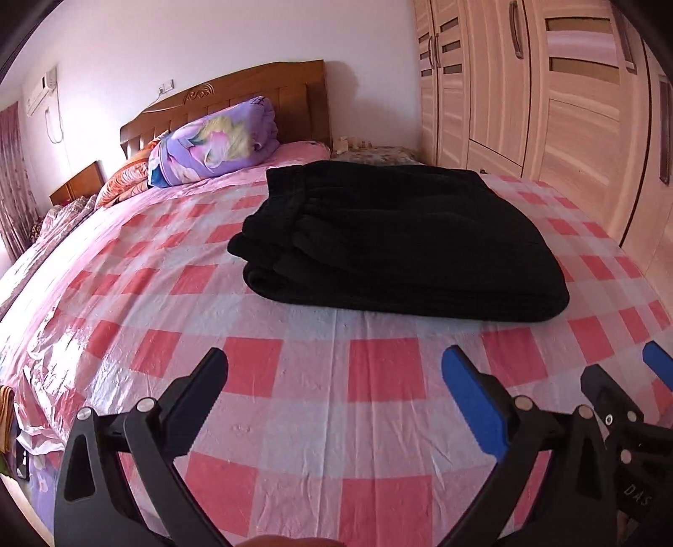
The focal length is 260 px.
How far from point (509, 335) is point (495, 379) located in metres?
0.141

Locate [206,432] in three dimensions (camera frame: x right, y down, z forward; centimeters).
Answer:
(-9.1, 11.1, 14.3)

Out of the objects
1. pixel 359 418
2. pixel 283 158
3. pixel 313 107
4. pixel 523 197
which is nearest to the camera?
pixel 359 418

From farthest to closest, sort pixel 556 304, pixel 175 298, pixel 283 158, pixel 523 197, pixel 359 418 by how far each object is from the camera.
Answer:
pixel 283 158 > pixel 523 197 > pixel 175 298 > pixel 556 304 > pixel 359 418

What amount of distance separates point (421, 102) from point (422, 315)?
5.601 ft

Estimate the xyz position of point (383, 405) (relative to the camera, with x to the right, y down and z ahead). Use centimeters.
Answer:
(3.3, 8.6, 15.5)

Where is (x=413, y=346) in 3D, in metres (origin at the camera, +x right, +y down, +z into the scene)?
(0.061, 0.054, 0.189)

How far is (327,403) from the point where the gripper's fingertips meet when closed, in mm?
59

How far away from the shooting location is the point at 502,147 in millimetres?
634

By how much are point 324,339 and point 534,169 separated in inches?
28.00

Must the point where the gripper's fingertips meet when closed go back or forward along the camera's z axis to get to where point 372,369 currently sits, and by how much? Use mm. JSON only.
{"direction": "forward", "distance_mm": 47}

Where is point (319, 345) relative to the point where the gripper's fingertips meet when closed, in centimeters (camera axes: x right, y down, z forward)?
(-1.1, 1.9, 6.8)

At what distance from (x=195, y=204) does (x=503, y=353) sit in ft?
1.935

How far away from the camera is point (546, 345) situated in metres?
0.166

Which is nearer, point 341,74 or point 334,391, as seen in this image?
point 334,391

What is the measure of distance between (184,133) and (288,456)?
4.655ft

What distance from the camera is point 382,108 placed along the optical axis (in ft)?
4.762

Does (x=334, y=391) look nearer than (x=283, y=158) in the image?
Yes

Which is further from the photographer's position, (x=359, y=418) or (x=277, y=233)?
(x=277, y=233)

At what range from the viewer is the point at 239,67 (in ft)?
4.133

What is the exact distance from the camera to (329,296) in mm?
205

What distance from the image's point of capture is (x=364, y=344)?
0.195 m

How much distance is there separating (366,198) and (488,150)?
0.795 metres

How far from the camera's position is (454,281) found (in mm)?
172

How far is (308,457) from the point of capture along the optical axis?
132 mm

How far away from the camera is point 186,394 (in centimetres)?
7.2

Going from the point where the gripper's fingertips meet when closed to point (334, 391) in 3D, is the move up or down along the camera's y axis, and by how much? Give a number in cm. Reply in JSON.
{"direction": "down", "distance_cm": 4.4}
